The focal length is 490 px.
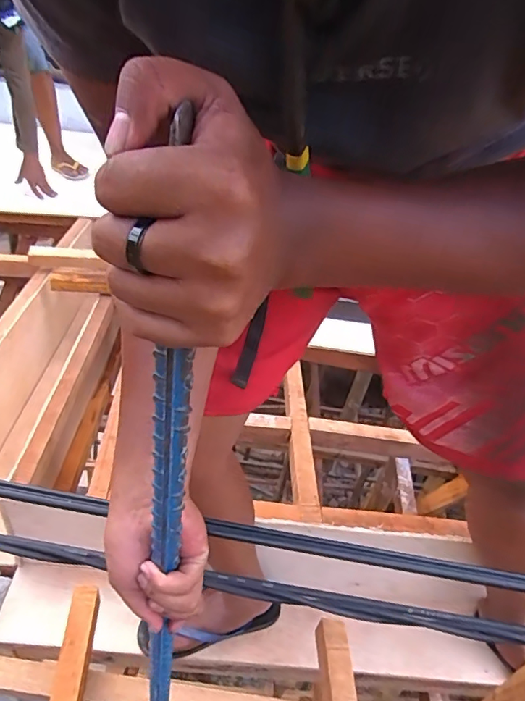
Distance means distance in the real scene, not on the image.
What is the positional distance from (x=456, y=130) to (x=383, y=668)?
0.937 metres

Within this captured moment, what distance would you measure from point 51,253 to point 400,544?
1.229 meters

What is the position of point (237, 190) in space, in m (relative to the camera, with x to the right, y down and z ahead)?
(-0.009, -0.057, 0.182)

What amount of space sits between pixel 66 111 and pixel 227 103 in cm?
260.0

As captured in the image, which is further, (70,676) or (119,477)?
(70,676)

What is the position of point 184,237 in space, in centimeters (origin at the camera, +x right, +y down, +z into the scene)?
(-3.0, -4.2, 18.7)

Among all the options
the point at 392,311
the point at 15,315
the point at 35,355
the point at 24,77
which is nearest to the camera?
the point at 392,311

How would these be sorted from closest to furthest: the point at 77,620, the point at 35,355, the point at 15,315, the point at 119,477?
the point at 119,477 < the point at 77,620 < the point at 15,315 < the point at 35,355

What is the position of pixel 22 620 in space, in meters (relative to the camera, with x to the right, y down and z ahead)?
(-0.452, 0.508, 0.863)

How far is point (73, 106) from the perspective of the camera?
242.3 cm

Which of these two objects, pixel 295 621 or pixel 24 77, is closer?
pixel 295 621

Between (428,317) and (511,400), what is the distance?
14.2 centimetres

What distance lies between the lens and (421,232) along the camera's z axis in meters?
0.285

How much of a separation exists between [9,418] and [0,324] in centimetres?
23.4

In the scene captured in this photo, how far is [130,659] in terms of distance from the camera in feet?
2.789

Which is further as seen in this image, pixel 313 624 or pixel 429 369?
pixel 313 624

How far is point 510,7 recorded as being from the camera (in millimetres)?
200

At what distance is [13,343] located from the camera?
1190 mm

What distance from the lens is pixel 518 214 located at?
287 mm

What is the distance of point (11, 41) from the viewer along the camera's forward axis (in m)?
1.652

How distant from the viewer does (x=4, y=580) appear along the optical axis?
2.924ft

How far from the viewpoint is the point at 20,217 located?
174.9cm

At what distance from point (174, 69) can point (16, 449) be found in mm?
1222
